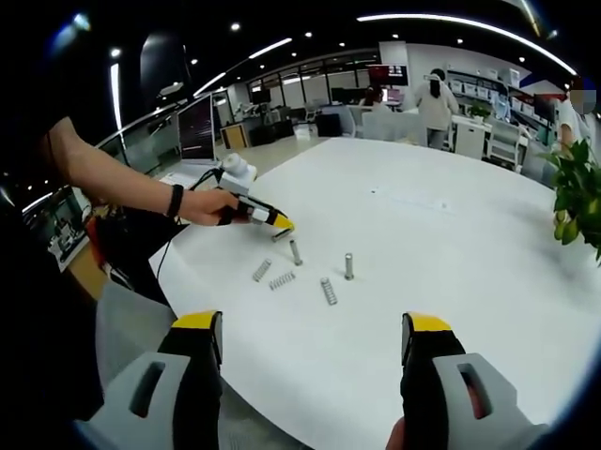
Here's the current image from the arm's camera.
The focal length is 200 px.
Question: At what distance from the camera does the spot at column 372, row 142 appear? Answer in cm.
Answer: 99.9 cm

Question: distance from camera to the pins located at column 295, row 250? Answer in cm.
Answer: 37.0 cm

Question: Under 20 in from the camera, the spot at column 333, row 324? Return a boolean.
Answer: true

